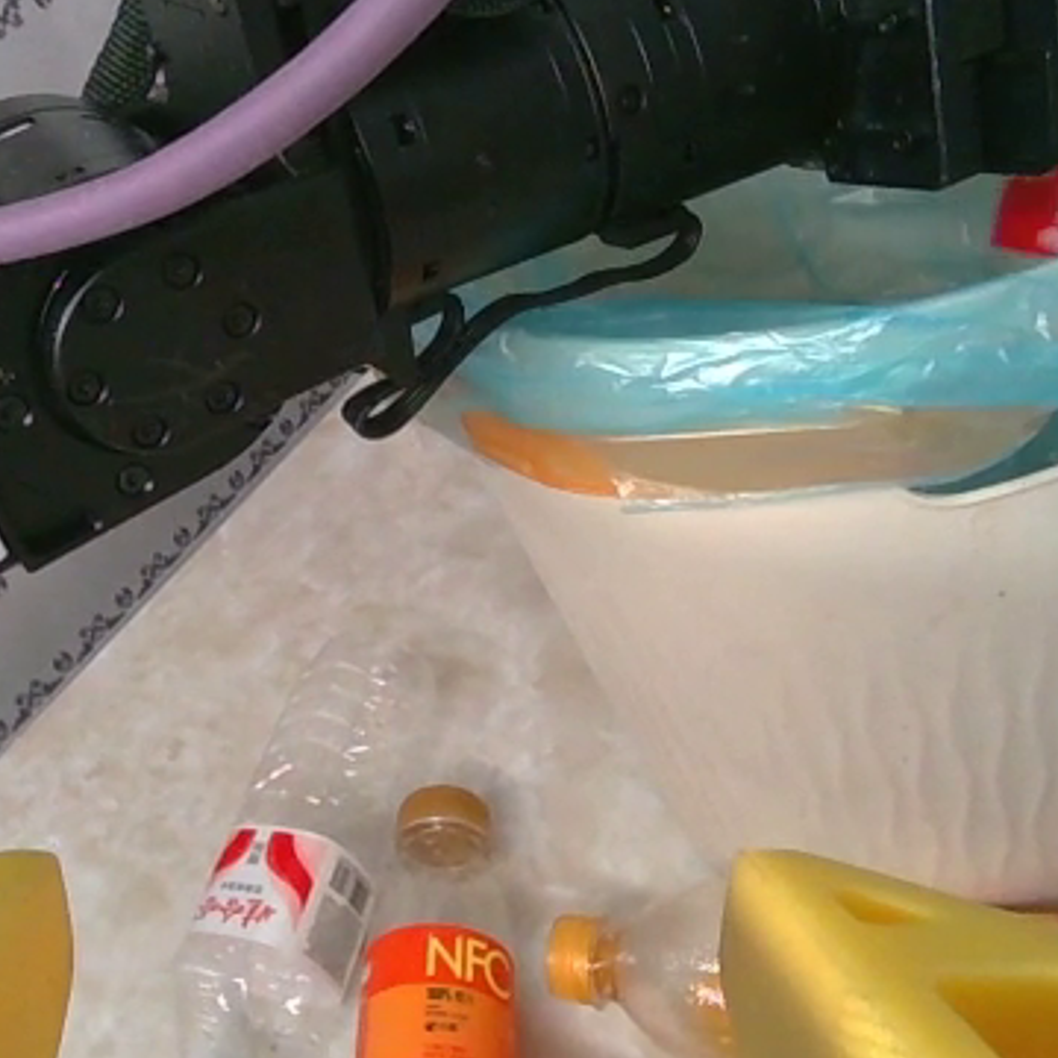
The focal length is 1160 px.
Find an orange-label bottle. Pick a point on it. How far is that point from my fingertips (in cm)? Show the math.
Where the fingertips would meet: at (399, 907), depth: about 9.3 cm
Orange-label bottle: at (439, 980), depth: about 41.0 cm
Ahead = object depth - fingertip depth = 41.0 - 9.3 = 31.7 cm
Right of the fingertips: about 1.6 cm
Down from the fingertips: about 14.6 cm
Straight-line distance = sqrt(ahead^2 + right^2 + down^2) = sqrt(31.7^2 + 1.6^2 + 14.6^2) = 34.9 cm
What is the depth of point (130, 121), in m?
0.202
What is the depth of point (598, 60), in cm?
20.5
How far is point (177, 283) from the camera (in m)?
0.178
